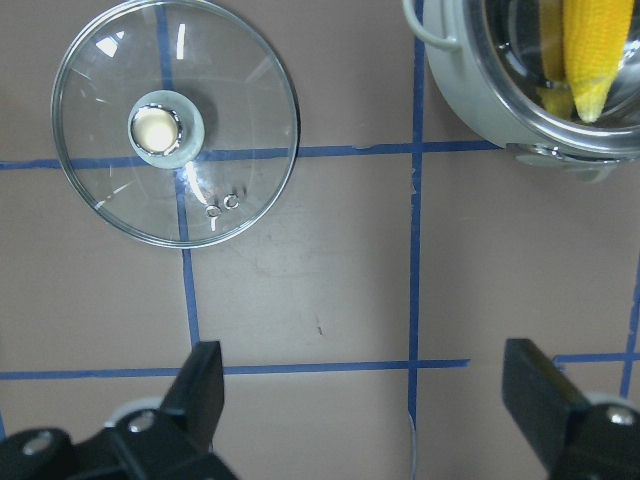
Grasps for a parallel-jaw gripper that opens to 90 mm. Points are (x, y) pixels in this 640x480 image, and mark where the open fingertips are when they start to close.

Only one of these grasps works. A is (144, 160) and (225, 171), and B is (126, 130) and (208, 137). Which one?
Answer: B

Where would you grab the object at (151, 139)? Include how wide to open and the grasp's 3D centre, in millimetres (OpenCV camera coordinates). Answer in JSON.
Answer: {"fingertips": [[160, 84], [172, 173]], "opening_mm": 77, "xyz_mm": [-144, -97, 417]}

